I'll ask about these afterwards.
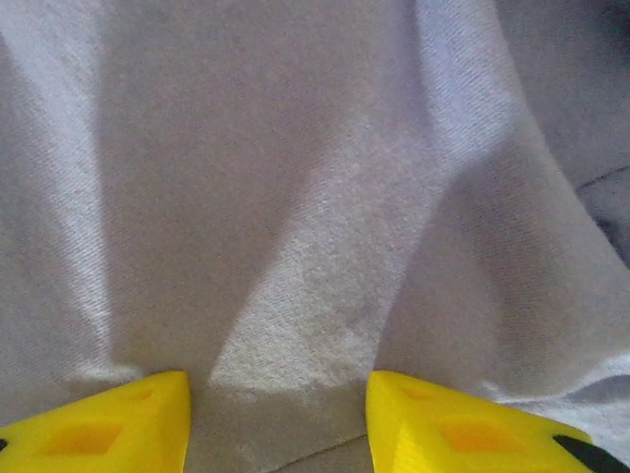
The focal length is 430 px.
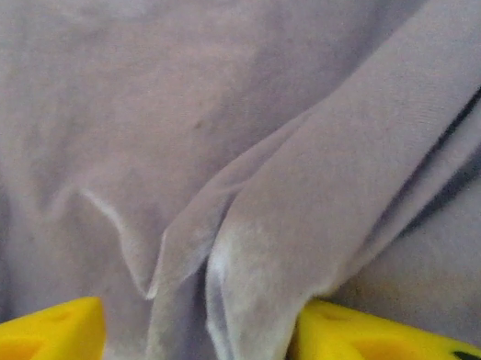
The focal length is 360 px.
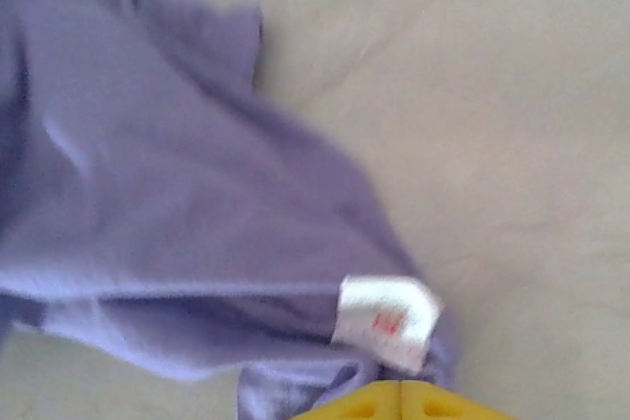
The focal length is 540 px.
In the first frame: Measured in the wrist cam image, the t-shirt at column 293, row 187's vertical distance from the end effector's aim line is 0.043 metres up.
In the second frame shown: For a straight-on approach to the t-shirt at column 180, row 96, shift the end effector 0.005 metres to the left and 0.043 metres up.
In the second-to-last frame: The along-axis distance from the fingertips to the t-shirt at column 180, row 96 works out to 0.058 metres.
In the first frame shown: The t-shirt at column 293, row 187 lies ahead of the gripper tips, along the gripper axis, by 0.013 metres.
